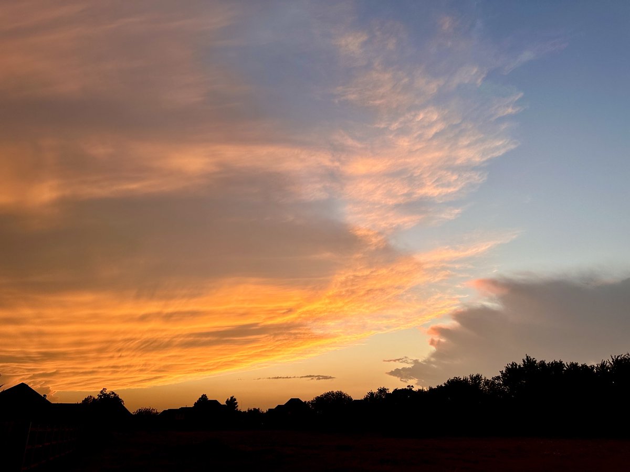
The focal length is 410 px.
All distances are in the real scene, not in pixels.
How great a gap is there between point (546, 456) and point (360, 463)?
17405 mm

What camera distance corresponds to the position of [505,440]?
60.5 metres

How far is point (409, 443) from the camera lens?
55812 mm

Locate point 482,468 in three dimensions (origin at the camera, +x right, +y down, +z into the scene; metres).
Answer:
(11.25, 15.62, 27.64)

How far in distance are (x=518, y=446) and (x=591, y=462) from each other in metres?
19.0

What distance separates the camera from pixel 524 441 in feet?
184

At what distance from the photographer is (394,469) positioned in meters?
27.7

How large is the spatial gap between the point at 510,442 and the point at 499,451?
17158 millimetres

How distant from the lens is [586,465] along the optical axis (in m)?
28.3

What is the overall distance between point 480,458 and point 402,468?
1020 cm

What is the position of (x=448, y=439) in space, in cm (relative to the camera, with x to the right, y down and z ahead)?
(2105, 3227, 6519)

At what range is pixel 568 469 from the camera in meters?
26.8

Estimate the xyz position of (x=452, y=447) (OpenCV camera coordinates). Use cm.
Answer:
(1617, 2479, 4834)

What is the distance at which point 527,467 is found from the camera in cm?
2852

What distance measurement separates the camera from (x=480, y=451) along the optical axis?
41.2 metres

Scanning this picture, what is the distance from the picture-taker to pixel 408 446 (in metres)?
49.3
